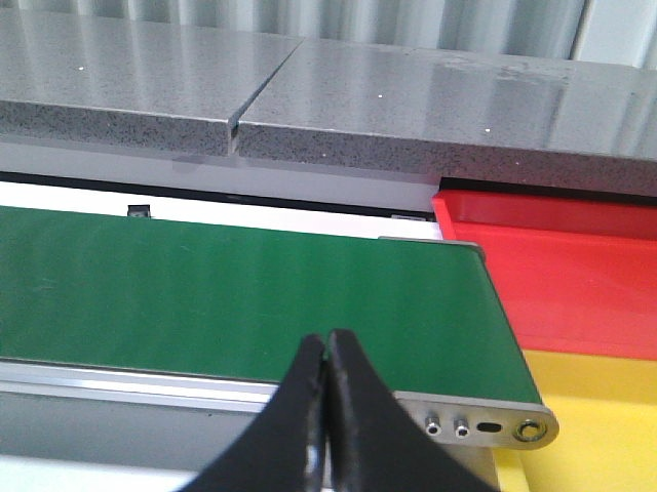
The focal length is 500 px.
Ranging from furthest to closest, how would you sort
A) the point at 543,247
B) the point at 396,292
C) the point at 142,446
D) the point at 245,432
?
1. the point at 543,247
2. the point at 396,292
3. the point at 142,446
4. the point at 245,432

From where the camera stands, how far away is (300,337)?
27.5 centimetres

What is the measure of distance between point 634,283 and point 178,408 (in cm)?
42.5

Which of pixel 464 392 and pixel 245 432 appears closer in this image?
pixel 245 432

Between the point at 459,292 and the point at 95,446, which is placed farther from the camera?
the point at 459,292

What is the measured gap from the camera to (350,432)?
0.247ft

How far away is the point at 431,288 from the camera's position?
0.326 metres

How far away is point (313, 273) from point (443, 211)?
0.753 feet

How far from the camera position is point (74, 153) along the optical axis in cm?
55.1

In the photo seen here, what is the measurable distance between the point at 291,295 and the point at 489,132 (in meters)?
0.336

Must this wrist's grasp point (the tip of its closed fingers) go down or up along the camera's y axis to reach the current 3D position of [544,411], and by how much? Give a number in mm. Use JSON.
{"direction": "down", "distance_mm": 52}

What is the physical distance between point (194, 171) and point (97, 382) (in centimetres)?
34.3

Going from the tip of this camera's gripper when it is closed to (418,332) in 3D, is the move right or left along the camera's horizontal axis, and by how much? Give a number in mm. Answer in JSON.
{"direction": "right", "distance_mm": 50}

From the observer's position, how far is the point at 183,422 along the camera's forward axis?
26.1 centimetres

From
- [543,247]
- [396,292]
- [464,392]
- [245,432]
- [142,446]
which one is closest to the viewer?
[245,432]

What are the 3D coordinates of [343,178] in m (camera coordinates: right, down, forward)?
(0.020, -0.061, 0.552)

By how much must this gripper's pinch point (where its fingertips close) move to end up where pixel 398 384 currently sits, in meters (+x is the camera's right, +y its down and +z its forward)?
(0.033, 0.042, 0.133)

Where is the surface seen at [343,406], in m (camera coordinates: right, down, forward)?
(0.003, 0.028, 0.083)

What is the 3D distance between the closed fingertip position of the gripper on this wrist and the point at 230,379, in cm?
14.5

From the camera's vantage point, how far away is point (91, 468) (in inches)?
10.90

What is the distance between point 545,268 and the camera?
1.602 ft

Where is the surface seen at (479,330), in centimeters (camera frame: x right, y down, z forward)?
(8.9, 5.6, 29.3)

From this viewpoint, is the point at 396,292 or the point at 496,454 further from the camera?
the point at 396,292

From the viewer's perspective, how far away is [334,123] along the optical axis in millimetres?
531

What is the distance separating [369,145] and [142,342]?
0.322 m

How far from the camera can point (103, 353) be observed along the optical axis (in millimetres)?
255

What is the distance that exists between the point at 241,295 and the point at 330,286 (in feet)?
0.182
